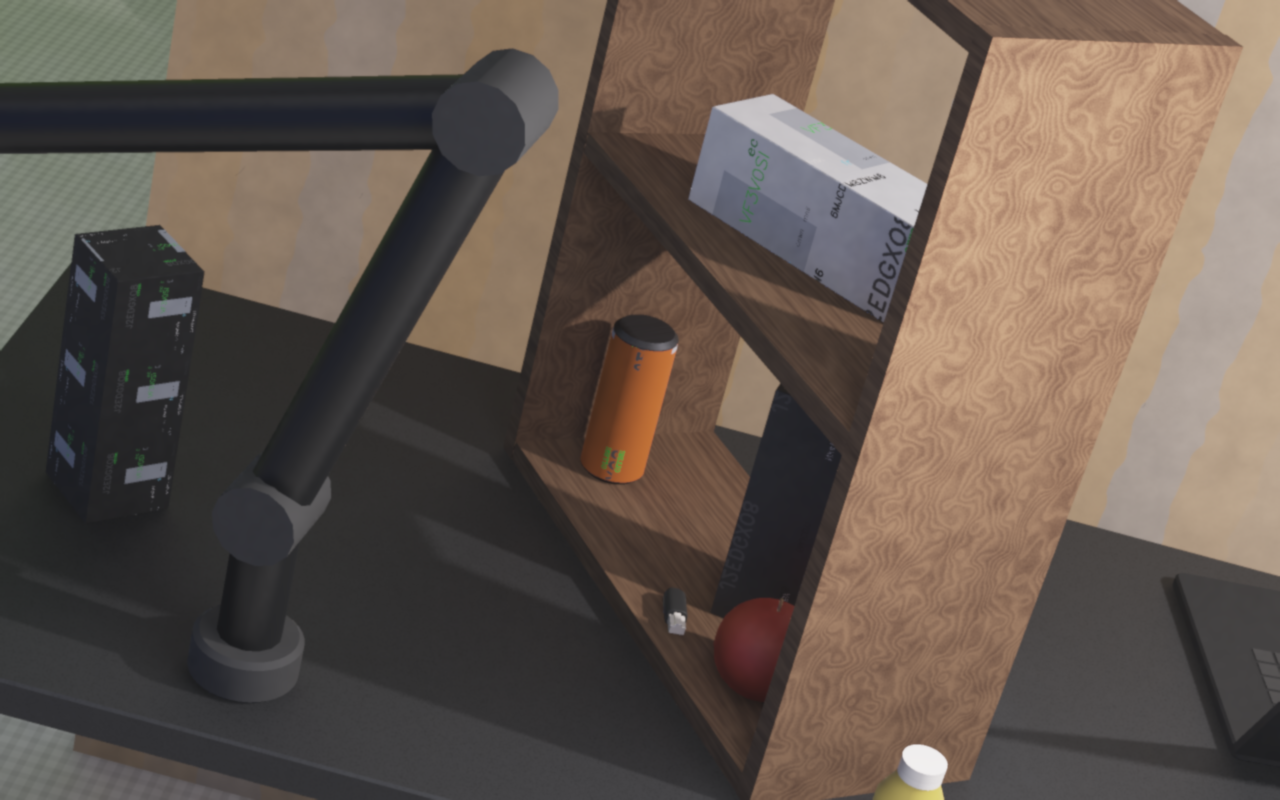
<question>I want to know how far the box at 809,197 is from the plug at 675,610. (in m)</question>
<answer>Roughly 0.33 meters.</answer>
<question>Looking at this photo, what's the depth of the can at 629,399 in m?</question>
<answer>Roughly 1.93 meters.</answer>
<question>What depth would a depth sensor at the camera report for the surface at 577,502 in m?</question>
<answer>Roughly 1.94 meters.</answer>
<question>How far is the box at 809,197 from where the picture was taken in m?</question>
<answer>Roughly 1.72 meters.</answer>
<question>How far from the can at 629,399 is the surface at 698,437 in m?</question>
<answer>Roughly 0.15 meters.</answer>
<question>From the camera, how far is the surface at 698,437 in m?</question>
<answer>Roughly 2.07 meters.</answer>
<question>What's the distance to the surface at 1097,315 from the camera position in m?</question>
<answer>Roughly 1.56 meters.</answer>
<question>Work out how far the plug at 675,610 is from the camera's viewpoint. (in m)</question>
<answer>Roughly 1.82 meters.</answer>
